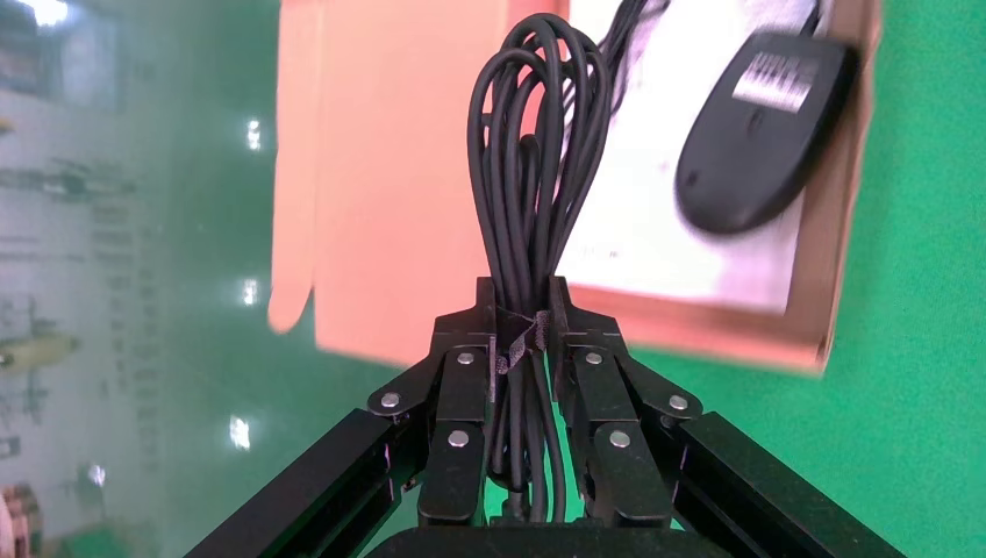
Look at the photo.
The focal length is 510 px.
> Width across the mouse, please. In cm, please. Round it.
That'd be about 6 cm.
> What's the depth of the mouse in this frame in cm? Round it.
24 cm or so.
